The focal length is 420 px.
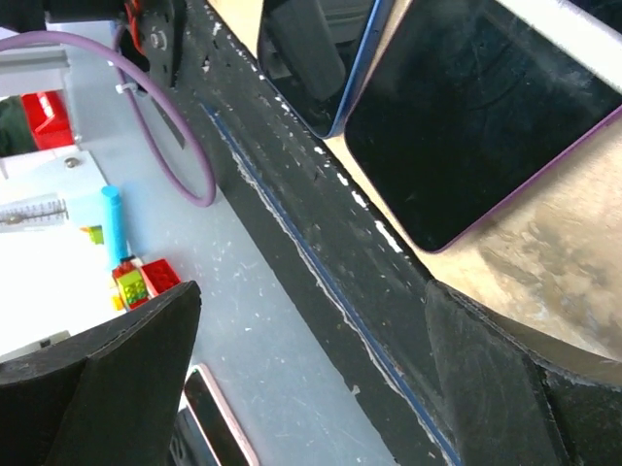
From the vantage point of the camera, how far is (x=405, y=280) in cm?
19.5

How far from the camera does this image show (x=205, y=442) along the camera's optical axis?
55.3 centimetres

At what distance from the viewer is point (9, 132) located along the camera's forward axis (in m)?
1.449

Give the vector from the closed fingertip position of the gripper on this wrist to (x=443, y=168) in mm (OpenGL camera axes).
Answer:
(49, 51, -3)

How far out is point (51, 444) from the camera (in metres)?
0.066

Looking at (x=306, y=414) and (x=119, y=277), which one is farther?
(x=119, y=277)

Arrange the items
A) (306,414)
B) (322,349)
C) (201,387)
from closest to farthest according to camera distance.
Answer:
(322,349), (306,414), (201,387)

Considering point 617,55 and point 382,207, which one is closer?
point 617,55

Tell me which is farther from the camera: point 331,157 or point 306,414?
point 306,414

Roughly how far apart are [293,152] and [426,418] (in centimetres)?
15.7

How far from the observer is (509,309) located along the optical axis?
6.22 inches

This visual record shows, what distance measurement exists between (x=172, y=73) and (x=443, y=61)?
0.238 metres

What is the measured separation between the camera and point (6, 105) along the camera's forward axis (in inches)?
57.98

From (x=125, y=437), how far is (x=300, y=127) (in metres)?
0.168

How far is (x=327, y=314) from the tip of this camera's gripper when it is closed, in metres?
0.110

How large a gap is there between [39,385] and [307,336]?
0.232 metres

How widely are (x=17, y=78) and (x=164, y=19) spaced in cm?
60.4

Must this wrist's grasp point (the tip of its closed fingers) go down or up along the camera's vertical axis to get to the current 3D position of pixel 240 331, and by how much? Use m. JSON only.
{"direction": "down", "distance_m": 0.064}

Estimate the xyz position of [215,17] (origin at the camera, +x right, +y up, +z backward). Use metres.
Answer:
(-0.058, 0.131, -0.257)

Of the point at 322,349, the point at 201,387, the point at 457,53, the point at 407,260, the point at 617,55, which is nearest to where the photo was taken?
the point at 617,55

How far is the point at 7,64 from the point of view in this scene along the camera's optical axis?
1.936ft

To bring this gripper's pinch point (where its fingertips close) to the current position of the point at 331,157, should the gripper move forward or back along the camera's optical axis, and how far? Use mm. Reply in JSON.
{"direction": "forward", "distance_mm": 63}

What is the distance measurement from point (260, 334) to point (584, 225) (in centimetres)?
27.6

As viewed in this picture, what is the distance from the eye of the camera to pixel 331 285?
9.59 inches

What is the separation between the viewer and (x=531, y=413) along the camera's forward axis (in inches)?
2.92

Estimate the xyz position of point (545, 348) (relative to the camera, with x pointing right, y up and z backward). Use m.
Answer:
(0.048, -0.024, -0.086)

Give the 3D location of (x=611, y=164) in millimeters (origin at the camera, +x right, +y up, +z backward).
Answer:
(83, 19, -115)
